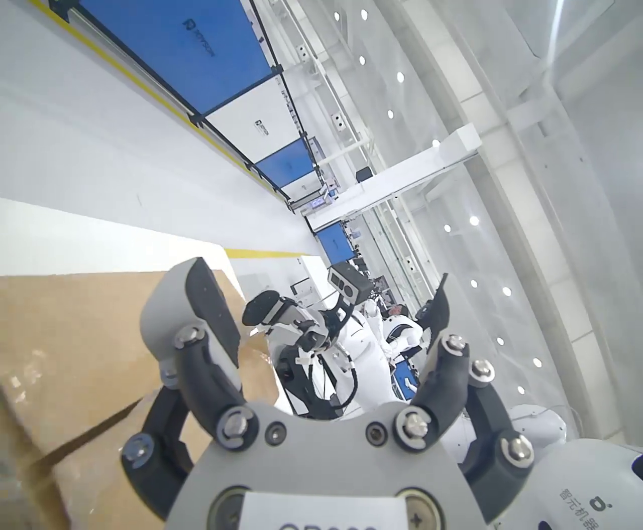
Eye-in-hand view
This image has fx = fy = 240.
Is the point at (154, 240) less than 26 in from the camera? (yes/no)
Yes.
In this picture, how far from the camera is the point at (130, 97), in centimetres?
Around 160.2 cm.
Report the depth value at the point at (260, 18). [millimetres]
Around 1846 mm.
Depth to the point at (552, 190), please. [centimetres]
Around 408.9 cm.
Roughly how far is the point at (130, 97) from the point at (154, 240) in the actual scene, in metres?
Around 1.873 m.
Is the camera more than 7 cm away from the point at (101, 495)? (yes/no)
Yes.
